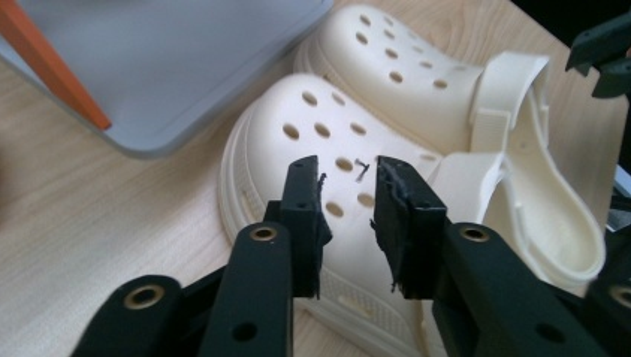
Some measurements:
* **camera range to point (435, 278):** 8.2 cm.
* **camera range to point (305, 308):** 19.0 cm.
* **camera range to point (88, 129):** 19.8 cm.
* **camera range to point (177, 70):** 22.7 cm.
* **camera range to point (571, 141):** 36.1 cm.
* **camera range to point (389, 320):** 15.8 cm.
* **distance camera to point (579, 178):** 33.4 cm.
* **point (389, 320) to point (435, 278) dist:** 8.8 cm.
